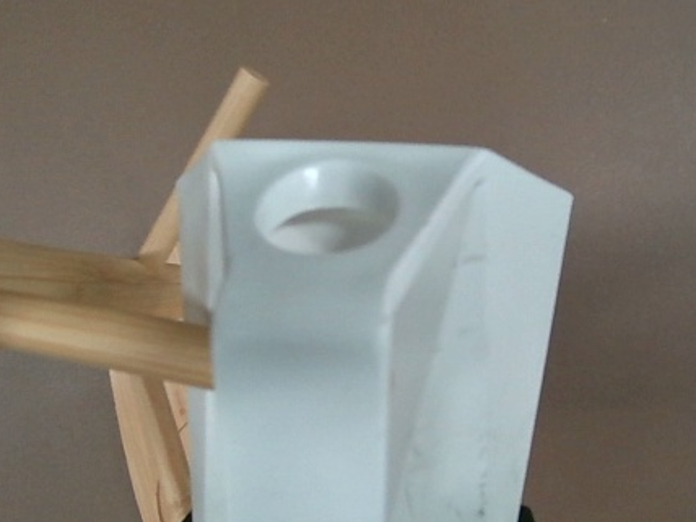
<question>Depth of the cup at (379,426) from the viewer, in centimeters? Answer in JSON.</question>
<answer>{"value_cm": 8.6}</answer>
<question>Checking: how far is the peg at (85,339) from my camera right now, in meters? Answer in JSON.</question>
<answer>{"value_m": 0.099}</answer>
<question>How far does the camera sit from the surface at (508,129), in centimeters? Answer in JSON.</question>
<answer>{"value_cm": 37.5}</answer>
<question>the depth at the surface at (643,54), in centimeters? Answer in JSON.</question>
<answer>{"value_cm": 37.8}</answer>
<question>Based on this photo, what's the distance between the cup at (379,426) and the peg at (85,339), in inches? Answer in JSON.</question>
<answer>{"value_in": 1.9}</answer>
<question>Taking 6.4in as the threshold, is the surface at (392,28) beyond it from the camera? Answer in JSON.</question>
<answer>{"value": true}</answer>
